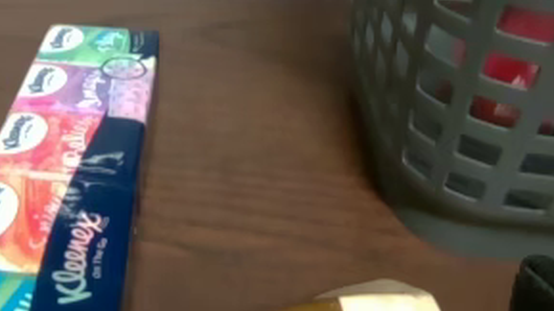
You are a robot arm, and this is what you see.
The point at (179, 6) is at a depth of 21.9 inches.
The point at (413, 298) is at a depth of 11.6 inches.
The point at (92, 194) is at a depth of 10.6 inches.
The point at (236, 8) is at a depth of 22.4 inches.
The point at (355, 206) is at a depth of 15.0 inches.
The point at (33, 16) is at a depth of 19.8 inches.
